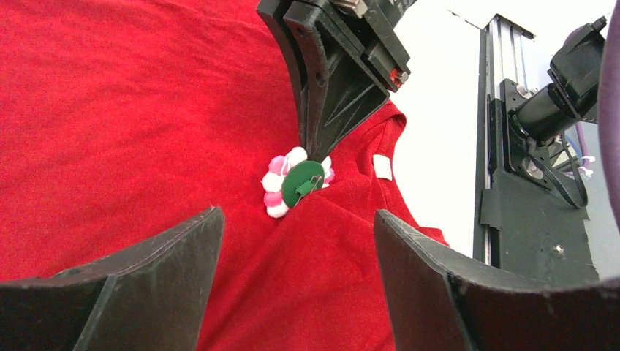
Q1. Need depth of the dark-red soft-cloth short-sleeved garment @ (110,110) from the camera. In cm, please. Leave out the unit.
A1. 26.4

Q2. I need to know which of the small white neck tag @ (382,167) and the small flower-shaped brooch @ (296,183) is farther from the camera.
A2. small white neck tag

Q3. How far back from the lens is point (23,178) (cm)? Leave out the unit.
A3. 21.8

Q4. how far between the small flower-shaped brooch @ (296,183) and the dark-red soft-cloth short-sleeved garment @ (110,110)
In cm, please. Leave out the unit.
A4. 16.9

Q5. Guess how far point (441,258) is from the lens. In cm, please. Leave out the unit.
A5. 8.6

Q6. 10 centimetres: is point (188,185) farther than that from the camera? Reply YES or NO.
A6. YES

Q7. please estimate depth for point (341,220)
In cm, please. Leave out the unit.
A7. 26.8

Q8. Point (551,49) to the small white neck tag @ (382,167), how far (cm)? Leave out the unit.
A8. 57.5

